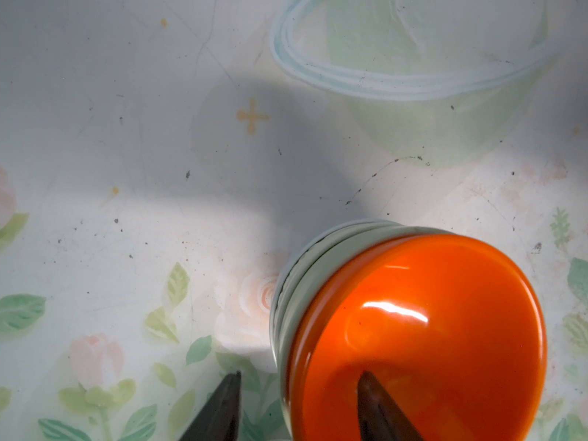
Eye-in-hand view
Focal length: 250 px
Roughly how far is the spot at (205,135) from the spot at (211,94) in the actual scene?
Around 3 centimetres.
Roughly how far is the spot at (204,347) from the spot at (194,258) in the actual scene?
Around 7 centimetres.
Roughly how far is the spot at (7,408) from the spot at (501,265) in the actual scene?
Around 34 centimetres.
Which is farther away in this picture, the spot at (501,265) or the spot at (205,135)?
The spot at (205,135).
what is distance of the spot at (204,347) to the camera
Around 20 centimetres.
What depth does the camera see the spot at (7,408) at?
Around 19 centimetres.
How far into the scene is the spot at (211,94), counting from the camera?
Around 19 centimetres.
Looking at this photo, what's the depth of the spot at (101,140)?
Around 18 centimetres.
